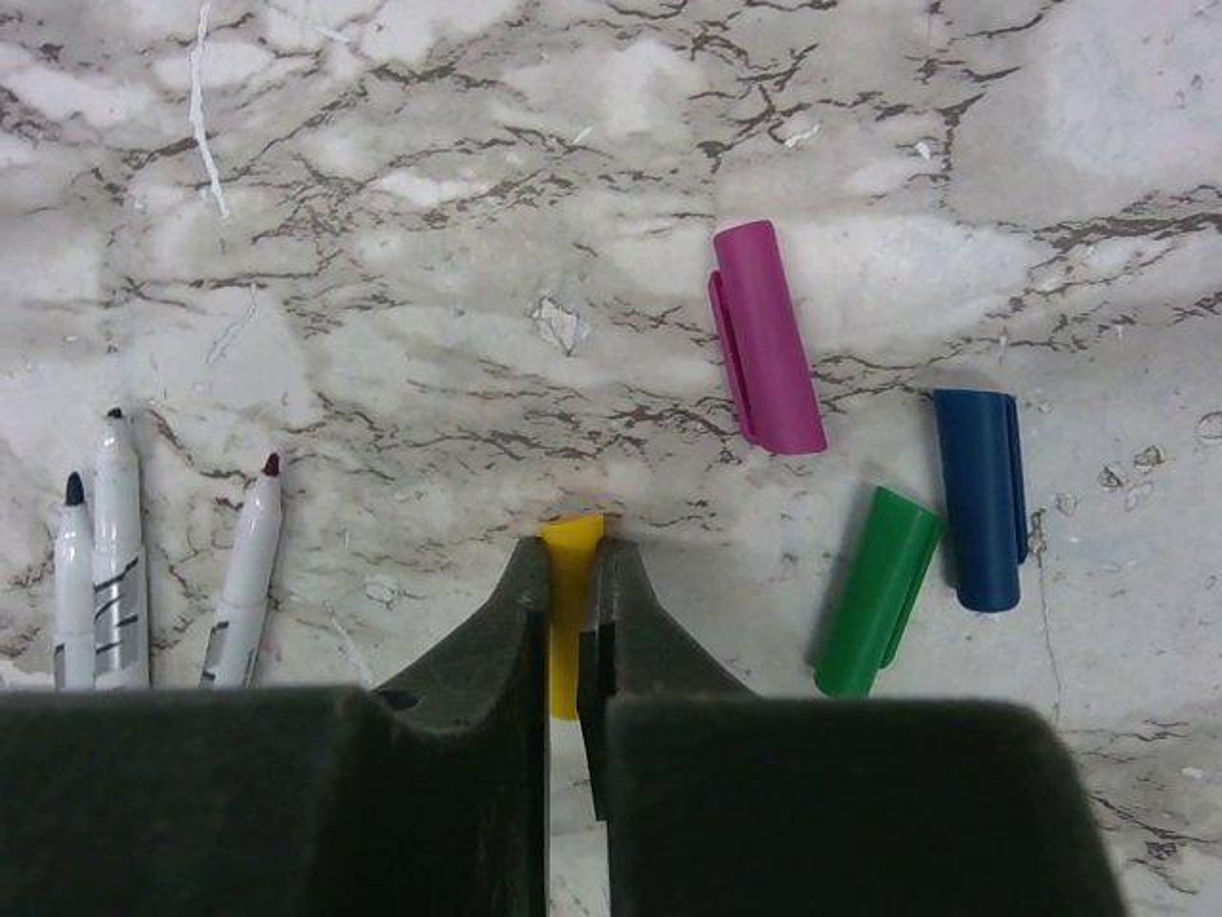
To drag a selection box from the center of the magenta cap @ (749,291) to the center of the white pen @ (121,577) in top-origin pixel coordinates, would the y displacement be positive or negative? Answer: Positive
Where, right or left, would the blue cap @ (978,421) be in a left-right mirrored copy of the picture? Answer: Left
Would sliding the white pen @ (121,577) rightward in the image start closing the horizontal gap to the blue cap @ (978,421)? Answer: Yes
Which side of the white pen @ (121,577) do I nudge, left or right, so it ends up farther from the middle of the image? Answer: Right
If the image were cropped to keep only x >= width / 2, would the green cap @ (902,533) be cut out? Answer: No
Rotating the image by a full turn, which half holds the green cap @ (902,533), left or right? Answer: Right
